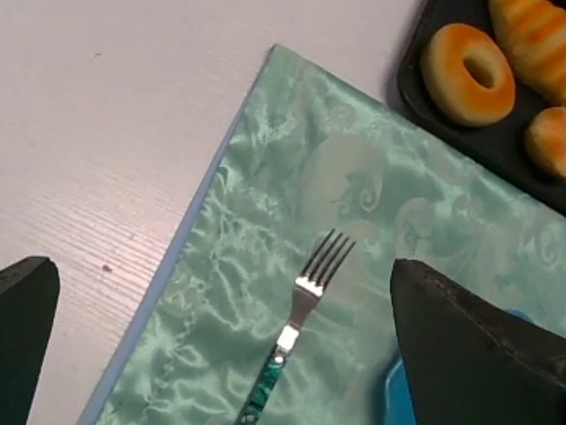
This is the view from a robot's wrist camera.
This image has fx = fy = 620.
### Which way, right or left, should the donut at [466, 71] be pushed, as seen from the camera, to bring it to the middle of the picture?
Left.

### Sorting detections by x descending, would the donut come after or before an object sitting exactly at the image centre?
Before.

